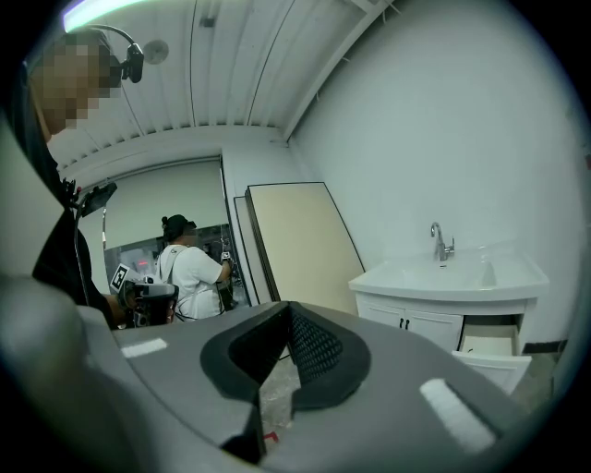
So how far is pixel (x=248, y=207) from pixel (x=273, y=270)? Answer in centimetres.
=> 73.7
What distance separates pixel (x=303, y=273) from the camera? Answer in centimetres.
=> 113.0
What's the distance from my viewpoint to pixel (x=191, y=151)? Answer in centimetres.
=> 149.8
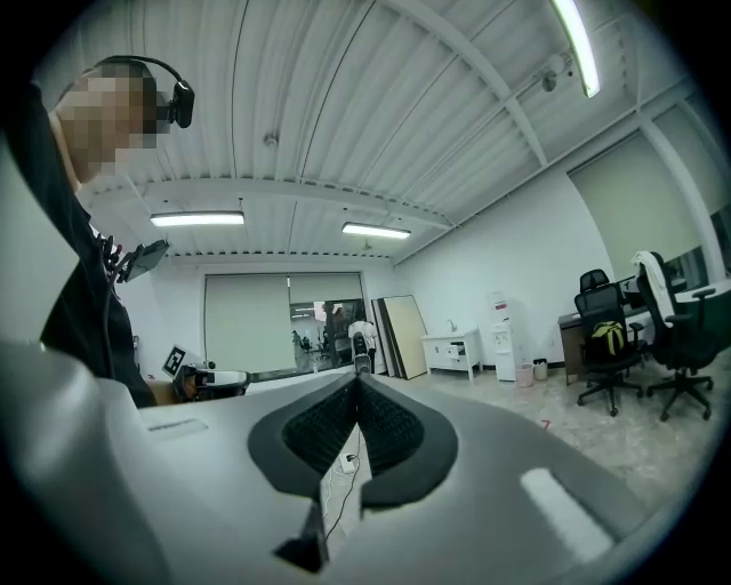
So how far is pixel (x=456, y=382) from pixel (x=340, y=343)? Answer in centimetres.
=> 253.5
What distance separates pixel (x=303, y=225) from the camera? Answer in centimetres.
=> 269.2
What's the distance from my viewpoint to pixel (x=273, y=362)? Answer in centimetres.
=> 314.2
